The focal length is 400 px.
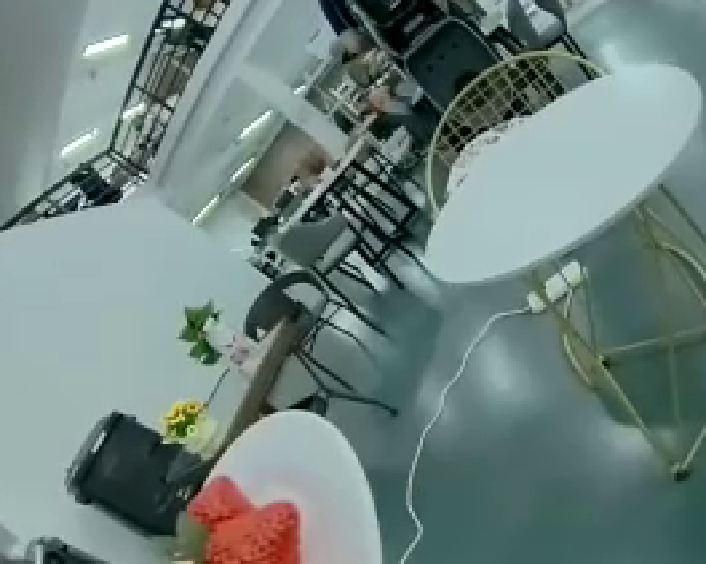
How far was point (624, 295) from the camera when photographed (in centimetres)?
113.8

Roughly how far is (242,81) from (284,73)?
54.9 centimetres

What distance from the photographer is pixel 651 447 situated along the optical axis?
75.3 centimetres

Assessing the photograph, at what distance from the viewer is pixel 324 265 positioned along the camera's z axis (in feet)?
9.040

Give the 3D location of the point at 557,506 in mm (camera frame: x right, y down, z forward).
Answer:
(517, 534, 831)

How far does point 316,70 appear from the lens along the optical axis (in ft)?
17.036

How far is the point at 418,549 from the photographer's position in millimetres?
1058

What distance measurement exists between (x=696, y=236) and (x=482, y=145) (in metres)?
0.701

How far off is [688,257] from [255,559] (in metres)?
1.365

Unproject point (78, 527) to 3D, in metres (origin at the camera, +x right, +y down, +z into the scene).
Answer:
(-1.717, 1.408, 1.888)

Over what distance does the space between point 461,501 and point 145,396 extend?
2.487m

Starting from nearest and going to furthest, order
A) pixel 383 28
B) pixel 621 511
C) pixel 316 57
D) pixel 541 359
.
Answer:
pixel 621 511 → pixel 541 359 → pixel 383 28 → pixel 316 57

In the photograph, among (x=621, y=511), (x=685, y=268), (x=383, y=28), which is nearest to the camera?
(x=621, y=511)

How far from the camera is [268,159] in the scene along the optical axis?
5.791 metres

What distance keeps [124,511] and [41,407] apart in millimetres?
1047

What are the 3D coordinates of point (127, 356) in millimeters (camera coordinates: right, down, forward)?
(-1738, 509, 2847)

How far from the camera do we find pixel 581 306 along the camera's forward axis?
1.253 meters

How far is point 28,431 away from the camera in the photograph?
83.00 inches

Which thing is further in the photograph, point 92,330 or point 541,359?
point 92,330

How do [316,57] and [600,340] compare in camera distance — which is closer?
[600,340]

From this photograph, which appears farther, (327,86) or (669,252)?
(327,86)

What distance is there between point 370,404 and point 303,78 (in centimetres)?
474.0

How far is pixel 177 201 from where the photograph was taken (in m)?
6.075
